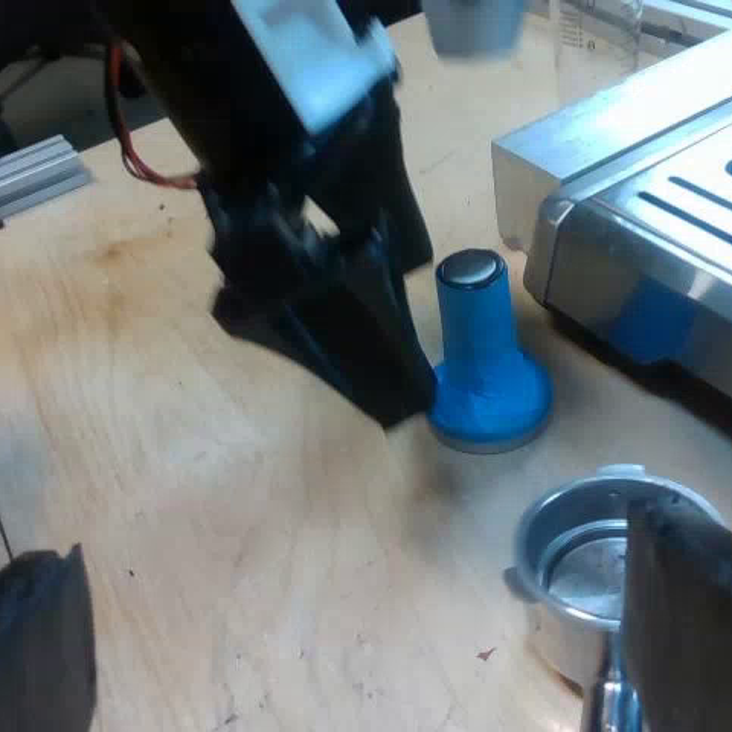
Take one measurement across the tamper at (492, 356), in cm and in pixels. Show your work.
True span ≈ 7.5 cm
Endpoints: (489, 452), (497, 253)
Span in the image = √((497 - 489)² + (452 - 253)²) = 199 px
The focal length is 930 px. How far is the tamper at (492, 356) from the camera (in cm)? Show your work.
Distance from the camera = focal length · true span / span in the image = 930 · 7.5 / 199 = 35.1 cm
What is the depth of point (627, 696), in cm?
24.9
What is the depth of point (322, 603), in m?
0.318
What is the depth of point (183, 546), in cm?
34.9
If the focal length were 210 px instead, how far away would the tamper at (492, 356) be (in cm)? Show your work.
Distance from the camera = focal length · true span / span in the image = 210 · 7.5 / 199 = 7.9 cm
